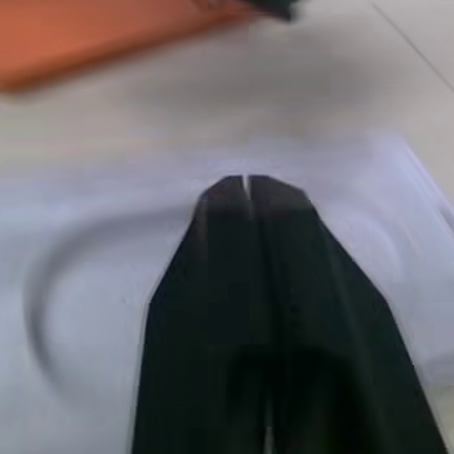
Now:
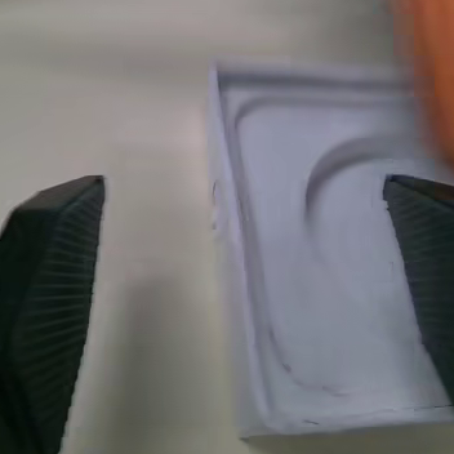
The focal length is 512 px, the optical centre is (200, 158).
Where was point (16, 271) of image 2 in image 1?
on the gripper
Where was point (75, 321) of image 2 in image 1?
on the gripper
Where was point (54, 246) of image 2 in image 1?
on the gripper
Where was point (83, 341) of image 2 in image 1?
on the gripper
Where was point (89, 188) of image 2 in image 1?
on the gripper
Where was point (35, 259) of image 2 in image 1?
on the gripper
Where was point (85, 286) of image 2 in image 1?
on the gripper
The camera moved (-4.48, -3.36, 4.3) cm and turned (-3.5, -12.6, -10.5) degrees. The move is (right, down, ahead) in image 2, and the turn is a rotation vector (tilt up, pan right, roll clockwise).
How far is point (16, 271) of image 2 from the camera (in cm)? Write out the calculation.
Same point in image 1: it moves with the camera, so can't triangulate
Depth by eye ≈ 6.6 cm
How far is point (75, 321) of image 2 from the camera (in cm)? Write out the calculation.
Same point in image 1: it moves with the camera, so can't triangulate
Depth by eye ≈ 7.9 cm
